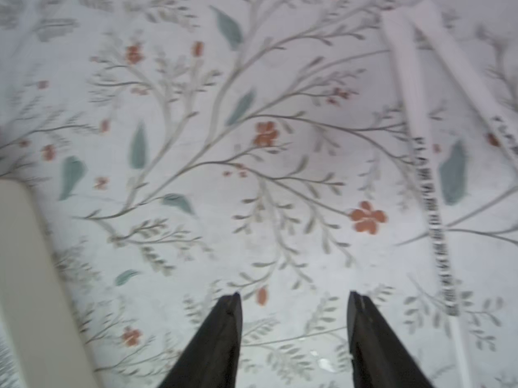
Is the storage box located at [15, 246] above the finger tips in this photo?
yes

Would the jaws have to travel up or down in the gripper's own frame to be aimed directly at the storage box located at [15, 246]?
down

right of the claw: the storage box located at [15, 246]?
no

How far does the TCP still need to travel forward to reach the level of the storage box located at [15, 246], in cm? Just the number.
8.3

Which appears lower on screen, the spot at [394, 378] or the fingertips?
the spot at [394, 378]

